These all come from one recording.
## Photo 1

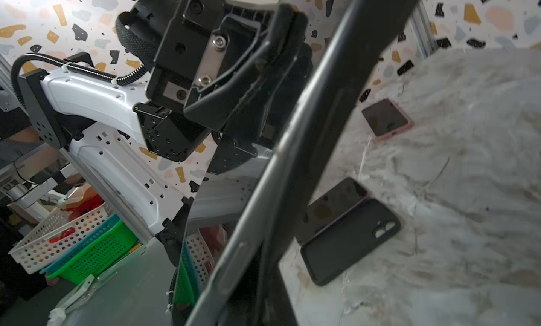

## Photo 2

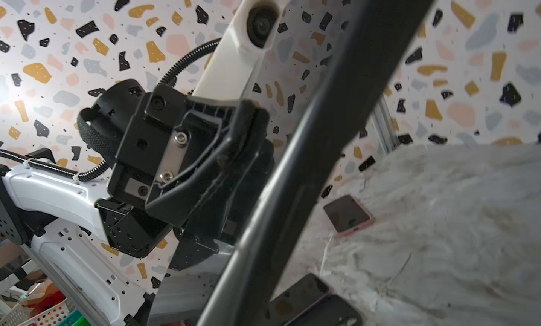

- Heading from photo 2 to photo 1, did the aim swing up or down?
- down
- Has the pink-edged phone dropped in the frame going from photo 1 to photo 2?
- yes
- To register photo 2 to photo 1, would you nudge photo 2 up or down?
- up
